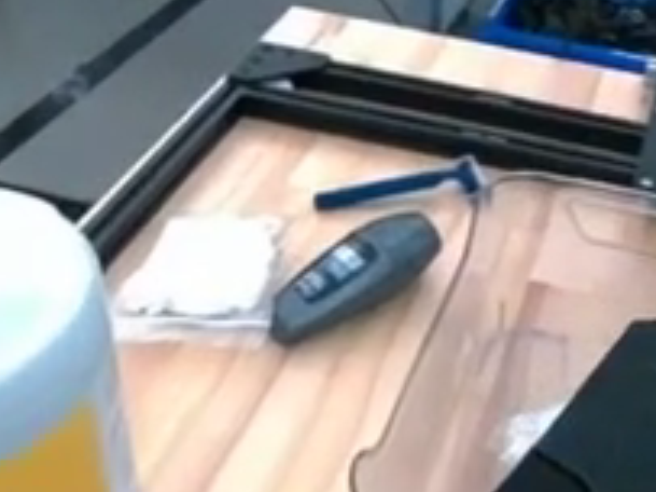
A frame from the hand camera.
I need to know if the spot at (344, 451) is closer than 20 centimeters to the camera. Reply YES or NO.

NO

Order the spot at (66, 208) and the spot at (298, 160) by distance to the camera: which is closest? Reply in plain English.

Comparing how far the spot at (66, 208) and the spot at (298, 160) are from the camera, the nearer is the spot at (298, 160).

Need depth of the spot at (88, 108) from the camera. Reply in plain English.

From where the picture was taken, the spot at (88, 108) is about 249 centimeters away.

How far does the spot at (37, 1) lie from the point of view of this shot? Reply in plain English.

Along the camera's viewing axis, the spot at (37, 1) is 289 centimeters out.

Which is the more distant of the spot at (14, 50) and the spot at (140, 182)? Reply in plain English.

Between the spot at (14, 50) and the spot at (140, 182), the more distant from the lens is the spot at (14, 50).

Now find how far the spot at (37, 1) is from the spot at (344, 451). Reply in plain English.

The distance from the spot at (344, 451) to the spot at (37, 1) is 255 centimeters.

